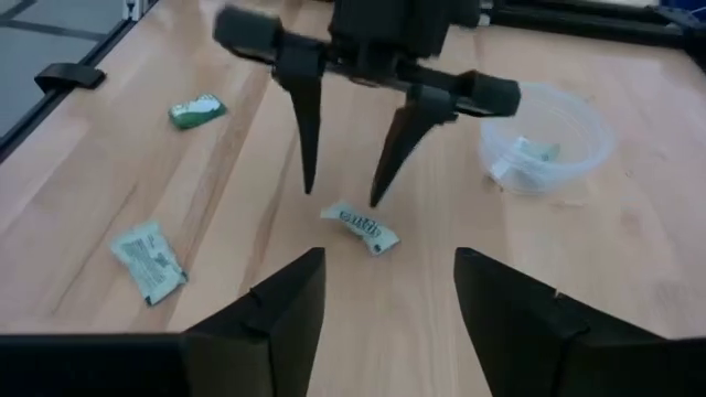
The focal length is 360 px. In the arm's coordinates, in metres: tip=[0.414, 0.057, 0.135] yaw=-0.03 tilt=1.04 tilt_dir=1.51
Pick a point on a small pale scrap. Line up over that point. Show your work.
Small pale scrap: pixel (140, 248)
Where the gripper would land: (358, 374)
Offset right in the image: about -0.153 m
Offset up in the image: about 0.075 m
Image right, in the arm's axes = (cos(yaw), sin(yaw)) = (cos(-0.03), sin(-0.03)) = (1.000, -0.030)
Image up, in the arm's axes = (-sin(yaw), cos(yaw)) = (0.030, 1.000)
Move = offset right * image right + offset up * image up = -0.153 * (1.000, -0.030) + 0.075 * (0.030, 1.000) = (-0.151, 0.080) m
Goal = tip + move = (0.414, 0.057) + (-0.151, 0.080) = (0.263, 0.137) m
Distance to move = sqrt((-0.151)^2 + 0.080^2) = 0.171 m
Lined up before moving (within 0.02 m)? 0.171 >= 0.02, so no
